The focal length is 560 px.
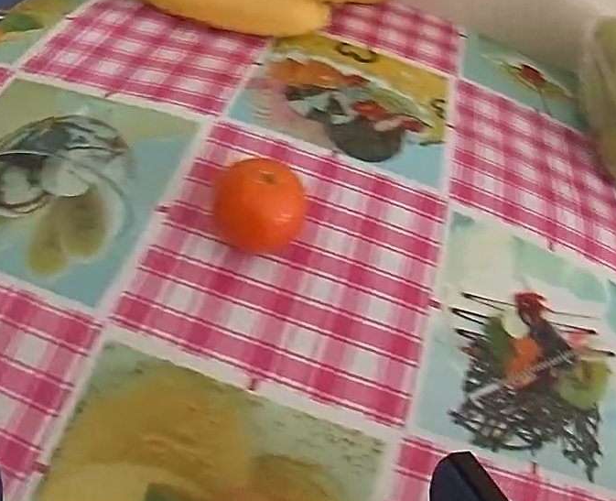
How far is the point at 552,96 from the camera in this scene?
0.380 m

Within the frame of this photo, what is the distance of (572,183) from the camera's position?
1.050 ft

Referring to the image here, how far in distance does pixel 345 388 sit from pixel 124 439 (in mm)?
85

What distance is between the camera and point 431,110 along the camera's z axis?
327mm

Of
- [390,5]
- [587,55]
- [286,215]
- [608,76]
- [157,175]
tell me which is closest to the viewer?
[286,215]

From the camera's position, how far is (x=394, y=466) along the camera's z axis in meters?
0.198

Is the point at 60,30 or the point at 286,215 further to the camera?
the point at 60,30

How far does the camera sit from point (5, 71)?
0.278 metres

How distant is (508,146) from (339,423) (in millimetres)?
208

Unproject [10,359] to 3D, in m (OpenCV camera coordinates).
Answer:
(-0.112, 0.040, 0.188)

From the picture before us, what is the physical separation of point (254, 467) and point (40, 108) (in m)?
0.210

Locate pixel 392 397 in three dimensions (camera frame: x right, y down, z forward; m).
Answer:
(0.034, 0.057, 0.214)

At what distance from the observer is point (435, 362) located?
228mm

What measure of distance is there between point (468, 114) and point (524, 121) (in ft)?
0.155

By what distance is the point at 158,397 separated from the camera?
0.194 metres

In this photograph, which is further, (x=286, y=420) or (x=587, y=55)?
(x=587, y=55)

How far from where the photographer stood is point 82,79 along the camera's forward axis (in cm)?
28.4
